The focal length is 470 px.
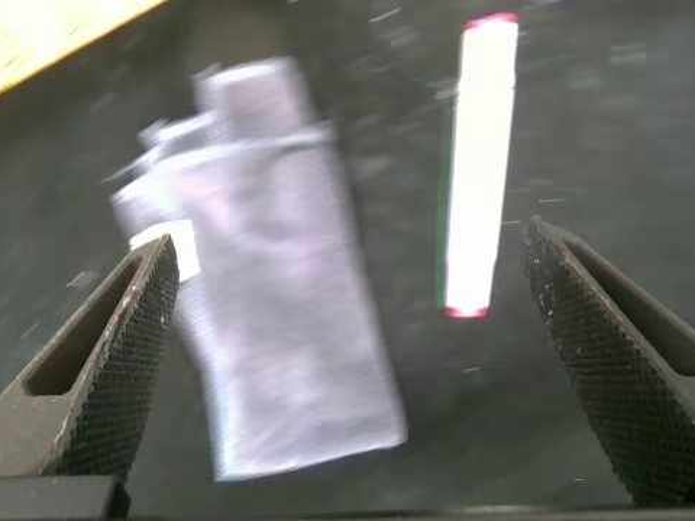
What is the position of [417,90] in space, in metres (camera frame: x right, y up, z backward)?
(0.036, 0.089, -0.248)

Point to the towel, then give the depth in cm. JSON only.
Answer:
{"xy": [278, 332], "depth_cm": 21.4}

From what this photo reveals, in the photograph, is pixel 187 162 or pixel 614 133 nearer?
pixel 187 162

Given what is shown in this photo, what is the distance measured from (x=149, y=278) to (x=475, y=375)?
202 mm

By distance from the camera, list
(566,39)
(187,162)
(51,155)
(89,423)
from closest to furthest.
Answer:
(89,423) → (187,162) → (51,155) → (566,39)

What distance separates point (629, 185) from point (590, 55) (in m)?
0.074

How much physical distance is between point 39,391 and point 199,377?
17.0 centimetres

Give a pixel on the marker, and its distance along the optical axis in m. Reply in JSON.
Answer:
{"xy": [481, 159], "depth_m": 0.248}

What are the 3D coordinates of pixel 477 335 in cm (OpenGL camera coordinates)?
(6.9, -4.0, -25.7)

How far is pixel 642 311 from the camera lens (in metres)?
0.092

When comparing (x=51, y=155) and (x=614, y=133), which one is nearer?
(x=51, y=155)

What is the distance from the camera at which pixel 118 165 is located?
0.228m

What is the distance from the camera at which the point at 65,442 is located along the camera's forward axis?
0.211 ft

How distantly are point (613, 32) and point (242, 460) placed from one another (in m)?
0.293

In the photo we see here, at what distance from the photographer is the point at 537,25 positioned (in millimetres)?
256

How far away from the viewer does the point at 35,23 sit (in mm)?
192

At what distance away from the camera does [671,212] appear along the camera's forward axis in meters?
0.271

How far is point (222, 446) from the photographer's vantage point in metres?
0.216

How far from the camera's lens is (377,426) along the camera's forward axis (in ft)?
0.739
